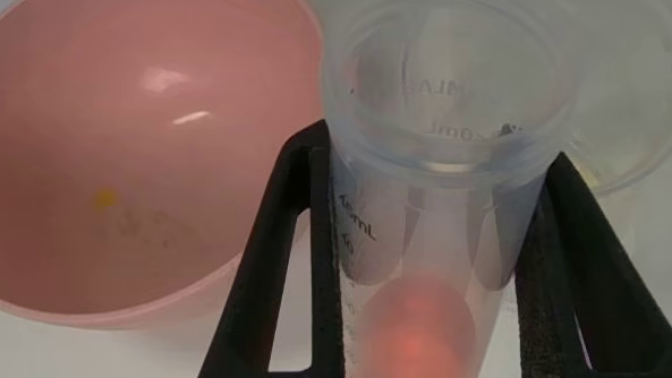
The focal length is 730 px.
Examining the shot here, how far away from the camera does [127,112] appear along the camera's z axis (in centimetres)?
31.9

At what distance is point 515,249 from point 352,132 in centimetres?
3.4

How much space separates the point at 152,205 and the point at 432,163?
0.239 meters

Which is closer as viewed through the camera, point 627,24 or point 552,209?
point 552,209

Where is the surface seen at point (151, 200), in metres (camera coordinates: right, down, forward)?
(-0.078, 0.005, 0.314)

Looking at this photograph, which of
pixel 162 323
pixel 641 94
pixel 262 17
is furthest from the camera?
pixel 641 94

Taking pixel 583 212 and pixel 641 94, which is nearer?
pixel 583 212

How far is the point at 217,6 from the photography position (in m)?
0.292

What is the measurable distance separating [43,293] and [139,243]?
0.172ft

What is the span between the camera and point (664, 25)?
317 millimetres

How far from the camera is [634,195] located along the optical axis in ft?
0.944

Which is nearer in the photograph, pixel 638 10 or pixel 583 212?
pixel 583 212

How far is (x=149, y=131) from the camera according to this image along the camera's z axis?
0.321 m

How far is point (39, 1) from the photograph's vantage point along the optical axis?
0.286 metres

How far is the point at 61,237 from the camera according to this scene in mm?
296

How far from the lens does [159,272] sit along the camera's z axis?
297 millimetres

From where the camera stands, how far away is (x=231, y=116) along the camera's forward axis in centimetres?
31.8

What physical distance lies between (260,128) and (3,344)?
0.457 ft

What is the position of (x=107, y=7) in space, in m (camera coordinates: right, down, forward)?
(-0.093, -0.074, 0.298)

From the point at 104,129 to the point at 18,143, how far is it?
0.118ft

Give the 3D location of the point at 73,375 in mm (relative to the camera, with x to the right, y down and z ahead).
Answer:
(-106, 75, 299)

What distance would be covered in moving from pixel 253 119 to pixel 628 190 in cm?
15.7

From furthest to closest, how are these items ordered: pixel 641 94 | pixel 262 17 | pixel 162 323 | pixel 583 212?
pixel 641 94 > pixel 262 17 > pixel 162 323 > pixel 583 212
